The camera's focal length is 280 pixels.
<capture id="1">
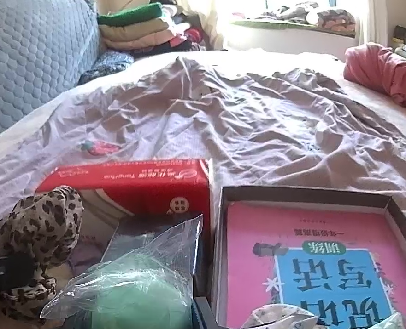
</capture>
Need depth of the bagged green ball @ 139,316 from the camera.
It's 8.0 cm away.
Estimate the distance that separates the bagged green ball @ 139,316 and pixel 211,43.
The distance is about 266.8 cm.
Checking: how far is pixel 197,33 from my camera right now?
About 229.4 cm from the camera.
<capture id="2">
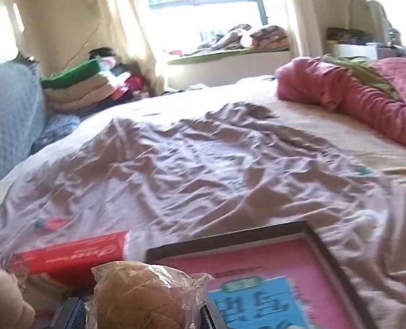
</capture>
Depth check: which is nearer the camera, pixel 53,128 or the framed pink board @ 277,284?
It looks like the framed pink board @ 277,284 is nearer.
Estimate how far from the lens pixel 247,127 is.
Pixel 247,127 sits about 81.6 cm away.
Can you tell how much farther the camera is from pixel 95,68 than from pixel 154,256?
Roughly 145.1 cm farther from the camera.
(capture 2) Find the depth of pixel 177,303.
Around 9.5 cm.
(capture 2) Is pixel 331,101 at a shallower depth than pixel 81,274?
No
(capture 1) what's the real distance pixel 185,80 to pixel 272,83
Around 26.9 cm.
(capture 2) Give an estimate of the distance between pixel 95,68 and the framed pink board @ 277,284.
Roughly 188.3 cm.
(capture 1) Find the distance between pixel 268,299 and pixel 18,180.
It's about 43.6 cm.
